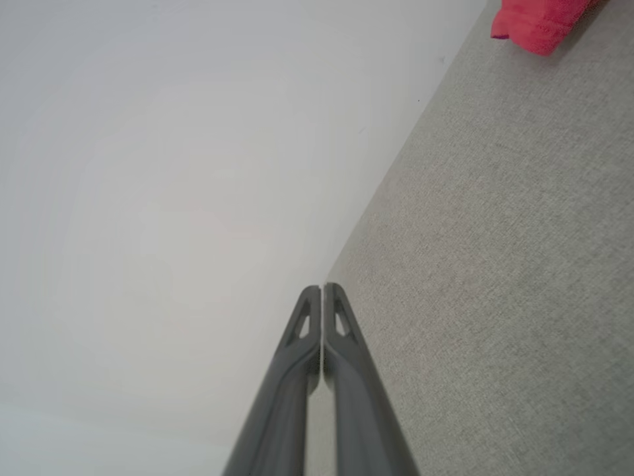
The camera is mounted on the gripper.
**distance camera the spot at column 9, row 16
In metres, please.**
about 0.392 metres

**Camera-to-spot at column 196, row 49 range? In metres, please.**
about 0.441 metres

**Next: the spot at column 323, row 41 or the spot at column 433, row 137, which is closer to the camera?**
the spot at column 433, row 137

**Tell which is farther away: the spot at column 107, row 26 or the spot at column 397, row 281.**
the spot at column 107, row 26

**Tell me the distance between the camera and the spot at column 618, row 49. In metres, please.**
about 0.161 metres

